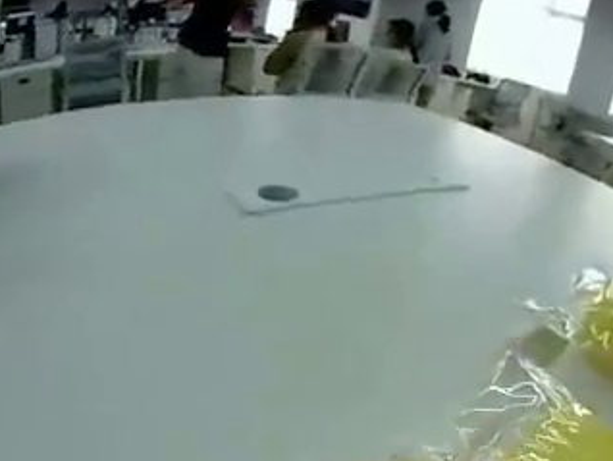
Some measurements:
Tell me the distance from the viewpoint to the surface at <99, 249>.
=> 0.9 feet
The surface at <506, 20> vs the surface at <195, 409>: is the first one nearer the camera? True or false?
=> false
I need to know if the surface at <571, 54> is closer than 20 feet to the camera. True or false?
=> true
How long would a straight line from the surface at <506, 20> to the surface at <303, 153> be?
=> 18.3 feet
